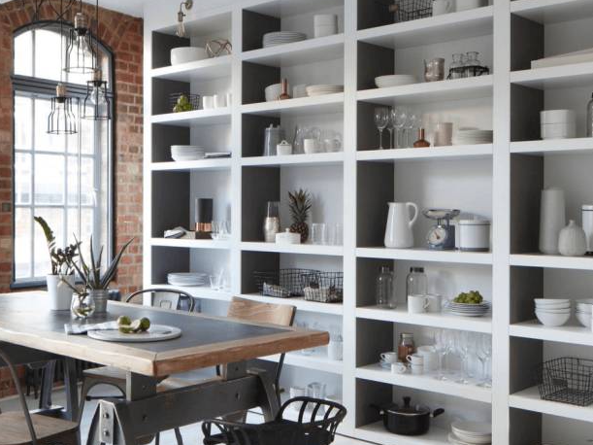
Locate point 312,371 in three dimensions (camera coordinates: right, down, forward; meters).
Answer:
(0.10, 1.01, 5.34)

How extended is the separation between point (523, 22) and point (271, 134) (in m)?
1.79

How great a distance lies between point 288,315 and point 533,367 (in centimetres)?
139

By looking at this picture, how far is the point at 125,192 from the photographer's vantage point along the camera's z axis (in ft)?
20.3

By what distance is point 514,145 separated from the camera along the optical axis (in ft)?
13.2

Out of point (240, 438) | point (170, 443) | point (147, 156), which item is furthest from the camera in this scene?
point (147, 156)

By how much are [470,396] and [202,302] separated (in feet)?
7.52

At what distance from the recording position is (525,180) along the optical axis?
4.19m

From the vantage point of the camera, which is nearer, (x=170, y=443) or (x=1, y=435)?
(x=1, y=435)

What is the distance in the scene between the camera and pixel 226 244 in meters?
5.41

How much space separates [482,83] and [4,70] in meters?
3.22

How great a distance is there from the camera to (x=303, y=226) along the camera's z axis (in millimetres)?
5216

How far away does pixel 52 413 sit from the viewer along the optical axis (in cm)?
385

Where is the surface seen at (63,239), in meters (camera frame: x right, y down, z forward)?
(-1.77, 0.13, 5.76)

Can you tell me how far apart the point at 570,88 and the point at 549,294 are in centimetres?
111

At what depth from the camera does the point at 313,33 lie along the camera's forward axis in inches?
208

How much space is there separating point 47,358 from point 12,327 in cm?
60

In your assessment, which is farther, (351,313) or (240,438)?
(351,313)

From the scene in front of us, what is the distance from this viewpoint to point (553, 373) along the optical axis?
4268 mm

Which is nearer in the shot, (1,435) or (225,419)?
(1,435)

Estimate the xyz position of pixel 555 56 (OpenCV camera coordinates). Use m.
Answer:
(1.32, -0.85, 4.13)

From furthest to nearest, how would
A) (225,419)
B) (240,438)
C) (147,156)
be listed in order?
(147,156) → (225,419) → (240,438)

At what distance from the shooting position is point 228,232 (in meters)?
5.71
